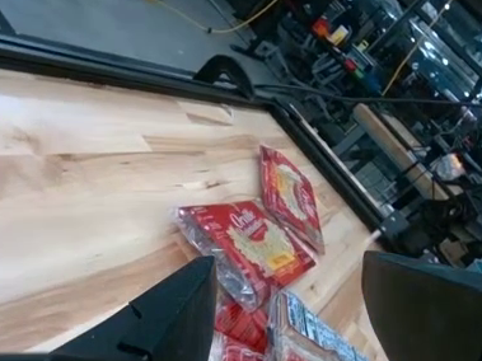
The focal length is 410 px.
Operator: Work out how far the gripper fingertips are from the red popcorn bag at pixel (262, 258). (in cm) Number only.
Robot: 28.3
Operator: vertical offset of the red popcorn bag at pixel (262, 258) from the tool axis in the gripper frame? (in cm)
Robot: 12.8 down
